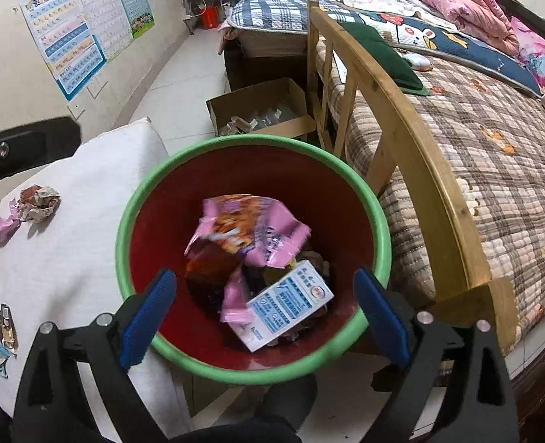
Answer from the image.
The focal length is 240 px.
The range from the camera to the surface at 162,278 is 9.9 centimeters.
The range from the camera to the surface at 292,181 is 27.8 centimeters.
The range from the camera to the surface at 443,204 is 13.7 centimeters.
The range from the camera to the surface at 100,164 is 29.5 centimeters.
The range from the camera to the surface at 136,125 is 32.8 centimeters.
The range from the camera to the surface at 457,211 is 12.8 centimeters.
